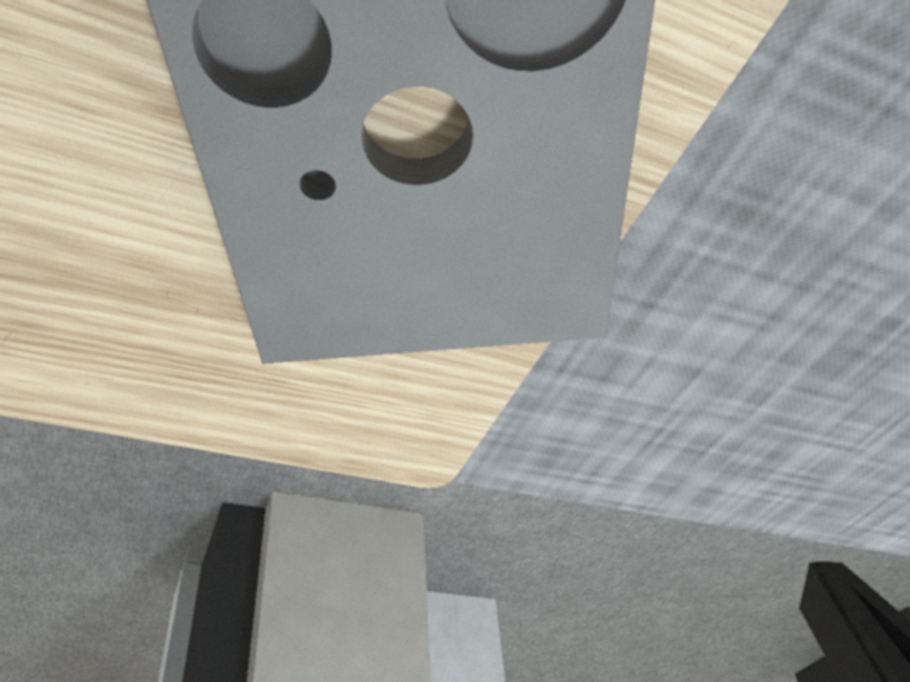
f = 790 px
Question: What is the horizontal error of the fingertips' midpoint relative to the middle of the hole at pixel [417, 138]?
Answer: 2.1 cm

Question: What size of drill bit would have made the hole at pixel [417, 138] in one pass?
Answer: 2.7 cm

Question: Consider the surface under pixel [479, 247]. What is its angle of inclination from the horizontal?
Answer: 0 deg

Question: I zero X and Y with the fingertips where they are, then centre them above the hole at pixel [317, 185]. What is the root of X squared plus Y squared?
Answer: 3.5 cm

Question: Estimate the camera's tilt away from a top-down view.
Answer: 46 deg

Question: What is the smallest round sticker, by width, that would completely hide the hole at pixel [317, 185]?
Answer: 0.9 cm

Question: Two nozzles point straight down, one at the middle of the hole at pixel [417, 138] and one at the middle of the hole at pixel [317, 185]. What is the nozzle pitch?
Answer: 2.8 cm

